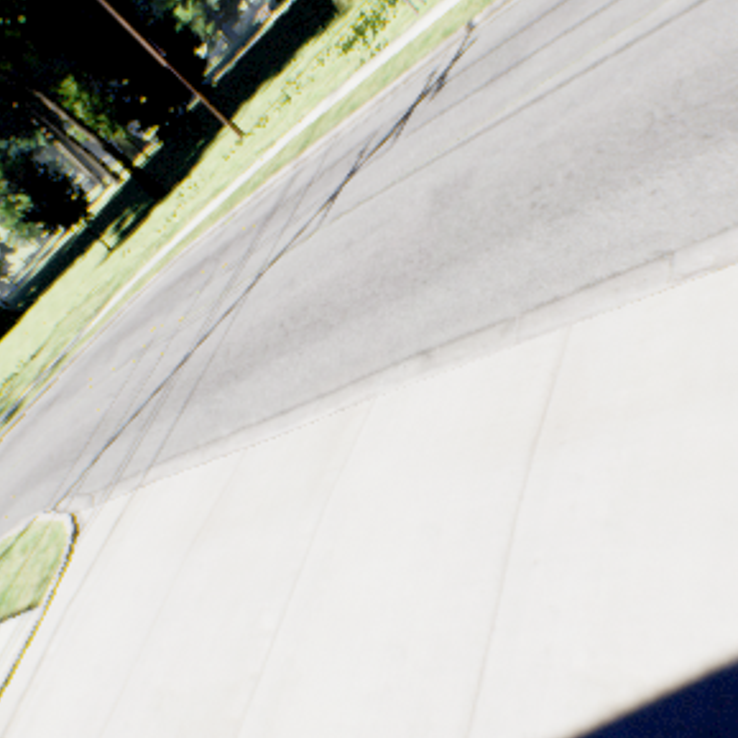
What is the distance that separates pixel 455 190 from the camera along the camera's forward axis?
31.1 feet

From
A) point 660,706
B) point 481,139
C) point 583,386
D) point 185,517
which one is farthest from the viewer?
point 481,139

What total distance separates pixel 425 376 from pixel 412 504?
1.52 m

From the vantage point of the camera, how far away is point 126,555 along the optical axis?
936 centimetres

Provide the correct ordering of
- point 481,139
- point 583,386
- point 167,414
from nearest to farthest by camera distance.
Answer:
point 583,386
point 481,139
point 167,414

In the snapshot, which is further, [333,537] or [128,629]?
[128,629]

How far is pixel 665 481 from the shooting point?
13.6 ft

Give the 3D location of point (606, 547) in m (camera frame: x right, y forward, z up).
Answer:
(1.23, 4.15, -0.93)

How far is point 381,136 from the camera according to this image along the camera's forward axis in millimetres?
13913

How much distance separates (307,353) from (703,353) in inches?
217

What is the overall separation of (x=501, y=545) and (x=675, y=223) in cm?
266

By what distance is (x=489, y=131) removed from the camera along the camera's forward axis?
395 inches

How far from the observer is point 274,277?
1291 centimetres

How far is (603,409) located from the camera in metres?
4.89

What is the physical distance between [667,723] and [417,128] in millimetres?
10546

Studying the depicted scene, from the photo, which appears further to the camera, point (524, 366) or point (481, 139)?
point (481, 139)

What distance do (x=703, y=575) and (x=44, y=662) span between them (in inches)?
307

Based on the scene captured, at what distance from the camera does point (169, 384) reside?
43.5 feet

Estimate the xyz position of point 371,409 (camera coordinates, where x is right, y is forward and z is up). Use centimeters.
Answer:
(3, 722, -37)

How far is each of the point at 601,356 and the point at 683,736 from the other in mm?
2599

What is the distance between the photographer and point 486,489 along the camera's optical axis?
520 centimetres

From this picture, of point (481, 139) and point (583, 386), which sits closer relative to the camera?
point (583, 386)

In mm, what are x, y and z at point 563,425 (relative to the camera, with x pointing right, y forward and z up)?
(1219, 5076, -358)
